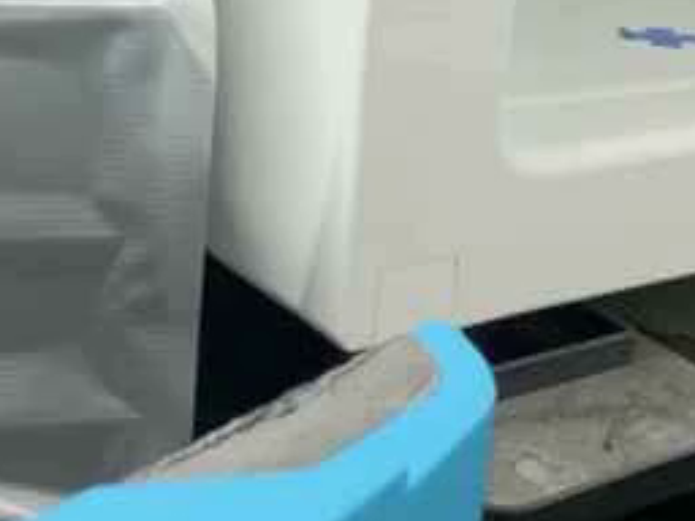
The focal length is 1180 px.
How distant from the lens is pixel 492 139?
0.231m

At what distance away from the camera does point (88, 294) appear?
0.685ft

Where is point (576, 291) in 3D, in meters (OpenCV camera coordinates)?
(0.049, 0.007, 0.257)

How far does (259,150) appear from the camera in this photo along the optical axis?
0.808 ft

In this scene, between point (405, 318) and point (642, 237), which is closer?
point (405, 318)

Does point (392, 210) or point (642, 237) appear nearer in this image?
point (392, 210)

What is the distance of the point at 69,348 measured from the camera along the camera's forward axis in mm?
212

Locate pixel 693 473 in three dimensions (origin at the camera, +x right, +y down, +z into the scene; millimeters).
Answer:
(69, 43, 245)

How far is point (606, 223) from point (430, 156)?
4.9cm

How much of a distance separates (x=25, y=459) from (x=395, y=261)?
3.11 inches

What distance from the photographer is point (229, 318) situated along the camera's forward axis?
0.273m

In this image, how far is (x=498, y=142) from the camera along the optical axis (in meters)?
0.232

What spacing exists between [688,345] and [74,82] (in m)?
0.168

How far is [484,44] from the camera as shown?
0.729 ft

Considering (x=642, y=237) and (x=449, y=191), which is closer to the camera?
(x=449, y=191)

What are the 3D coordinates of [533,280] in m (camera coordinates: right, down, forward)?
(0.039, 0.004, 0.250)

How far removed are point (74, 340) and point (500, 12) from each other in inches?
3.92

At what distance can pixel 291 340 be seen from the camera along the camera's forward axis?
0.274 meters

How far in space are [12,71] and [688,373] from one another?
17.0 cm

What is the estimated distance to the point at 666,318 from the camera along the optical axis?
11.87 inches

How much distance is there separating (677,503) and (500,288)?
6.2cm
